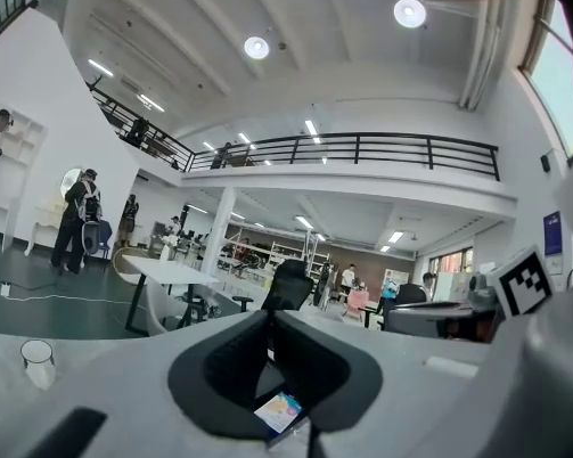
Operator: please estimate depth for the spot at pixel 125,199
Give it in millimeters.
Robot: Somewhere near 2547 mm.
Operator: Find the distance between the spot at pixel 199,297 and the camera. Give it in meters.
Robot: 2.439 m, roughly.
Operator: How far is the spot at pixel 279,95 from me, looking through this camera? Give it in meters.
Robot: 4.429 m from the camera.
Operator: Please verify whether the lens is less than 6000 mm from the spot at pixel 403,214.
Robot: Yes.
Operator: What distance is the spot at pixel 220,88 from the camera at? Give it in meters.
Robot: It's roughly 4.891 m from the lens.
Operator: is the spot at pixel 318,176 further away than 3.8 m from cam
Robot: No.
